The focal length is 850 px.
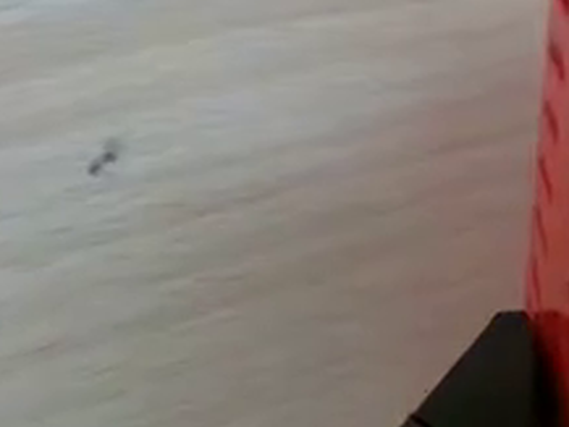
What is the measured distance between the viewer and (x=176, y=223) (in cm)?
14.6

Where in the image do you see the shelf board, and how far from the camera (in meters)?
(82, 64), 0.145 meters

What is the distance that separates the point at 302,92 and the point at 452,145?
0.028 meters

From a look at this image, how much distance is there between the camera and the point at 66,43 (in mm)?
145

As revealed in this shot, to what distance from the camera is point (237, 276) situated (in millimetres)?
146

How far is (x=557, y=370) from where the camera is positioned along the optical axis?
0.083 meters

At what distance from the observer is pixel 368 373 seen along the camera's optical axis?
0.148 m

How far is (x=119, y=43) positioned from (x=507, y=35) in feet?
0.218

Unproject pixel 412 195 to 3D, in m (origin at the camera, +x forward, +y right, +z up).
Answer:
(0.148, 0.023, 0.003)

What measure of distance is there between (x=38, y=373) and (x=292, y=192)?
4.9 centimetres

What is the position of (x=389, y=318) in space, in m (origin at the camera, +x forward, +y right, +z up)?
(0.148, 0.019, -0.018)

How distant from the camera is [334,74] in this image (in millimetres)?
147

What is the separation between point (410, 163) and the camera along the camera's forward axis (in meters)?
0.148

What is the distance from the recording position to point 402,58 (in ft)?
0.485

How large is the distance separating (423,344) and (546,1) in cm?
6.6
